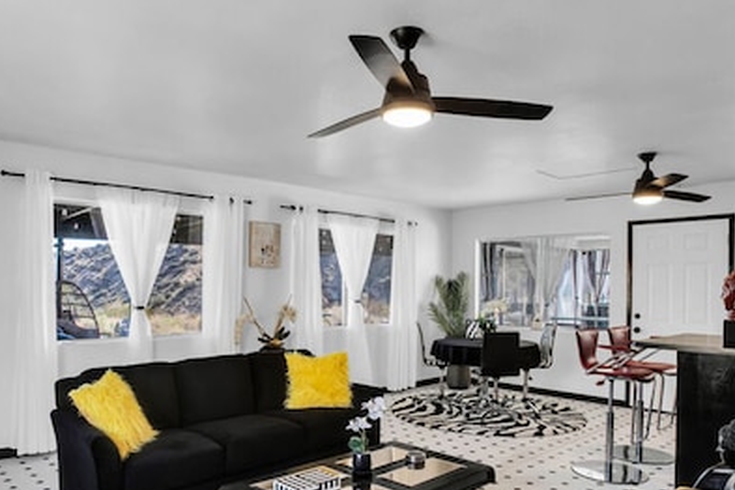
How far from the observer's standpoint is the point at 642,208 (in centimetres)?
687

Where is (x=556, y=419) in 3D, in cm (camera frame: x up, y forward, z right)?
(-184, 604, 196)

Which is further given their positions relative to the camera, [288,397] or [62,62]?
[288,397]

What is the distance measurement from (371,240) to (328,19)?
483 centimetres

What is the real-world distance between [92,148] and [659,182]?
454 cm

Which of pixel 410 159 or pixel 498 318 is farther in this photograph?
pixel 498 318

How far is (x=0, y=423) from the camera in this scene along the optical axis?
420 centimetres

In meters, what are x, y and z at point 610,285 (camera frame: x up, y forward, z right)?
(-0.51, 7.14, 2.89)

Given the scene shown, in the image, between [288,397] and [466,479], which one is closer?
[466,479]

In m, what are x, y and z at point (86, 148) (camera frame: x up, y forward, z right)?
(0.80, 4.65, -2.35)

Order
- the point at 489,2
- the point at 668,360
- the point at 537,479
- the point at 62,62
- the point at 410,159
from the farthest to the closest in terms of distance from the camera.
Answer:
1. the point at 668,360
2. the point at 410,159
3. the point at 537,479
4. the point at 62,62
5. the point at 489,2

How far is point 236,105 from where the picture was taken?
11.8 ft

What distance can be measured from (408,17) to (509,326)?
6.26 meters

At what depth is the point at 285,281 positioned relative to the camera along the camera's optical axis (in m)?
6.26

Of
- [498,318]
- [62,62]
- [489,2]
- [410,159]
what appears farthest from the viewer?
[498,318]

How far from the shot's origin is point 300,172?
5.69 metres

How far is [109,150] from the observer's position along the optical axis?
4.72 m

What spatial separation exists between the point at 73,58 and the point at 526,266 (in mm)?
6676

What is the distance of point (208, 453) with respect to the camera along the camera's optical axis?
325 centimetres

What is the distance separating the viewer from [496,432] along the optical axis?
17.9 ft

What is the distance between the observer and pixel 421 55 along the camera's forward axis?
2.85 m

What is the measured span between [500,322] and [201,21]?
6.56m

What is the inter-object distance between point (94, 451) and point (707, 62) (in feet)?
12.0
